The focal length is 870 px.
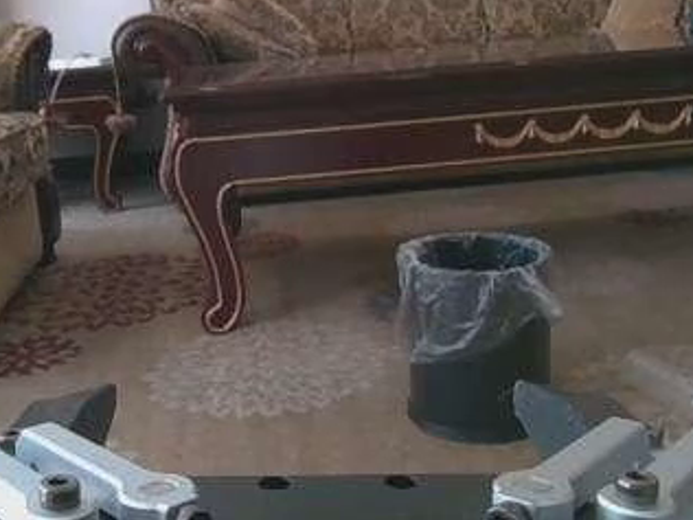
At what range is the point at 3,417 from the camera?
1434 mm

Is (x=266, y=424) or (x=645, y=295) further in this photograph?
(x=645, y=295)

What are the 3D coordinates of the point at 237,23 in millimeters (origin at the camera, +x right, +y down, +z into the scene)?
(-361, -789, 2809)

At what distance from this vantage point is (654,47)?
1.750 metres

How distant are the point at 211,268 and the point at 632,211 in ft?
4.423

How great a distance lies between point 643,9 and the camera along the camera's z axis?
3170 mm

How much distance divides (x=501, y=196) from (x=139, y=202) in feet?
4.090

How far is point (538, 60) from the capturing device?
1702mm

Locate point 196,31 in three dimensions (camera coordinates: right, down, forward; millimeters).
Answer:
(-490, -744, 2745)

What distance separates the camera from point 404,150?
5.665ft

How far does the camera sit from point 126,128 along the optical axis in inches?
110.69

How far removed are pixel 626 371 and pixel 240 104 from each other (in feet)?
2.753

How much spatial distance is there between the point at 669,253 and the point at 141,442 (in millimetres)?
1367

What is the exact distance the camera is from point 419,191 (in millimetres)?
2870

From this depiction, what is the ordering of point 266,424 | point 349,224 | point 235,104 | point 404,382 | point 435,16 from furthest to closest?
1. point 435,16
2. point 349,224
3. point 235,104
4. point 404,382
5. point 266,424

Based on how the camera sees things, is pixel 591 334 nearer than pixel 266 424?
No

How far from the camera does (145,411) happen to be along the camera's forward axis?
4.711 feet
